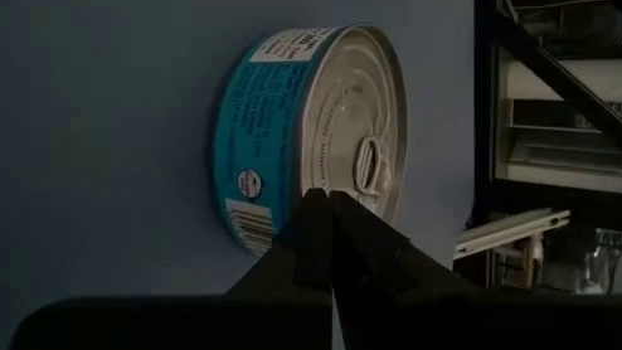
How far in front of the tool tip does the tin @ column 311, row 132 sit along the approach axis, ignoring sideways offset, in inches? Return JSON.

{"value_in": 0.6}

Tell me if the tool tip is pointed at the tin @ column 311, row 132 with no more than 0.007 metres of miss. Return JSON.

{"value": false}

